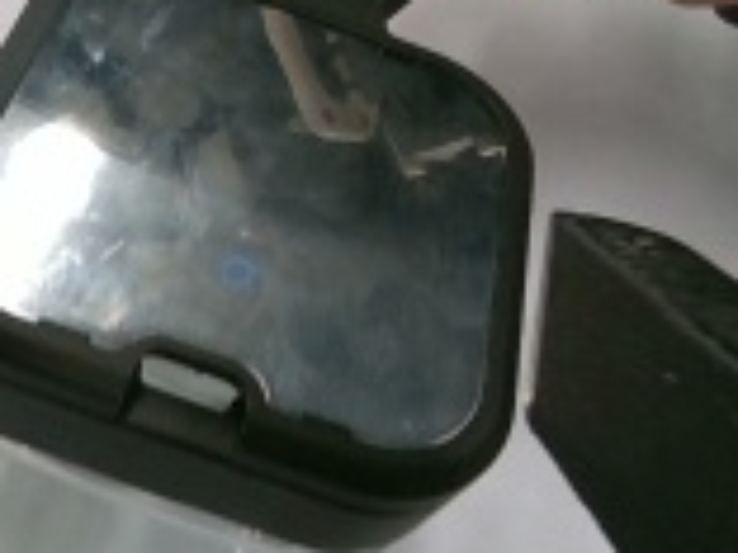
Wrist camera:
Camera-wise, the point at (711, 30) or the black lid at (248, 205), which is closer? Answer: black lid at (248, 205)
From where the camera sits, does the point at (423, 129) lie nearer than the point at (125, 333)? Answer: nope
Give me the range from the camera to the point at (115, 172). Answer in centimeters. Just the number. Answer: 12.2
For my depth test, please say which of the point at (716, 517) and the point at (461, 356) is the farther object. Answer: point at (461, 356)
How far is the black lid at (248, 205) to the point at (716, 517), in centimeters? Just the number. Answer: 6.4
